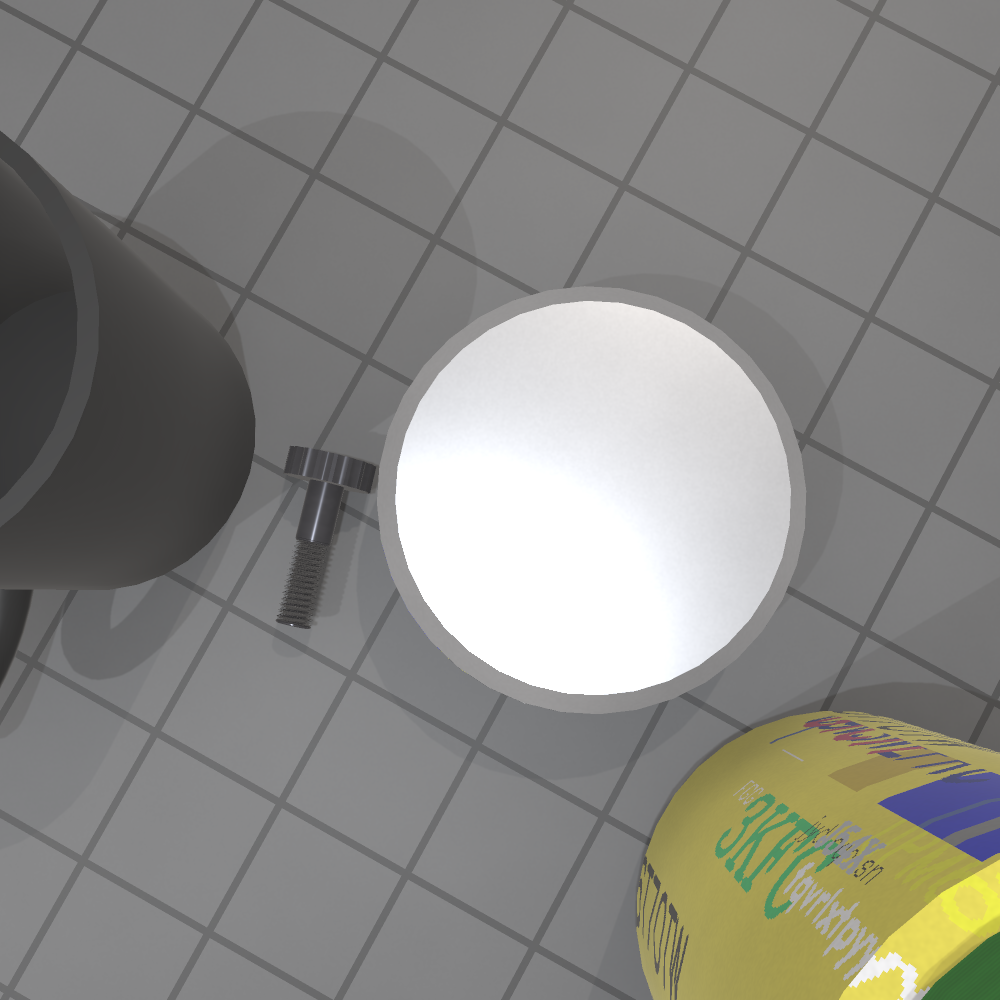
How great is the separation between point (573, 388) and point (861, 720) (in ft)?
0.29

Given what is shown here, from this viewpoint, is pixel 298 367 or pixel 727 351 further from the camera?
pixel 298 367

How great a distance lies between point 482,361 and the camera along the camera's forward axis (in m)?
0.23

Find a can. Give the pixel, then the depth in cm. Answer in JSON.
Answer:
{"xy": [591, 500], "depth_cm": 22.7}

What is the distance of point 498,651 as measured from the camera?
225 millimetres

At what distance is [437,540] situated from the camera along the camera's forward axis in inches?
8.92

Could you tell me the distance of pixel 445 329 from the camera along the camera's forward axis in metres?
0.27

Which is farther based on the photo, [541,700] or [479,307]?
[479,307]

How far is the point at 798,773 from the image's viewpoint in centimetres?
20.1

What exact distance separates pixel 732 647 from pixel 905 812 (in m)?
0.07

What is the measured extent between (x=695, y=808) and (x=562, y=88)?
6.40 inches

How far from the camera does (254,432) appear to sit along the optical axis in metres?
0.26

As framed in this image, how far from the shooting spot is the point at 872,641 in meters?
0.26

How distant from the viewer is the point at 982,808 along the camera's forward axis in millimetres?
147

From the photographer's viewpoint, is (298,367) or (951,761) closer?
(951,761)

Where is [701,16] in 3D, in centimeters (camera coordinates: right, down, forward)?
(4.7, -11.2, 27.1)

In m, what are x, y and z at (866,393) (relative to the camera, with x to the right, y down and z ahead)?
(0.083, -0.024, 0.264)

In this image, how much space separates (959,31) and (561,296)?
0.402ft
